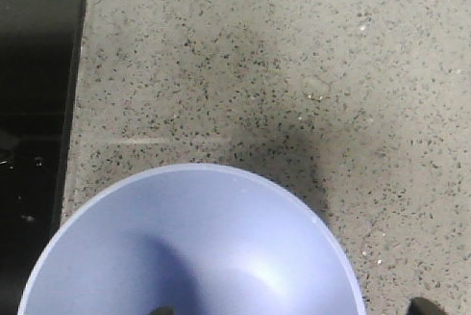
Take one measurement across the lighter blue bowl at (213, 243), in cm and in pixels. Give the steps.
Actual size ≈ 14.2 cm
Edges: (20, 307), (363, 307)
Size in pixels = 363 − 20 = 343 px
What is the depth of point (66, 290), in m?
0.213
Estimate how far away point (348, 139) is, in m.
0.274
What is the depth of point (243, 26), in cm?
29.6
